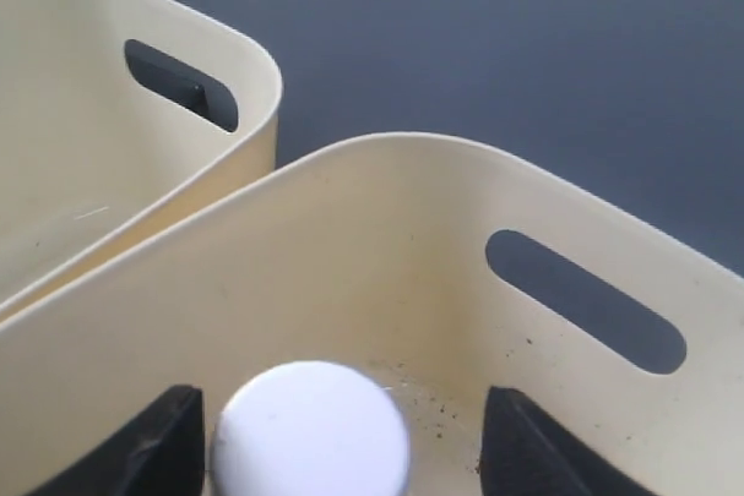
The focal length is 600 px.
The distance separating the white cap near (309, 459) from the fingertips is 1.0 centimeters.
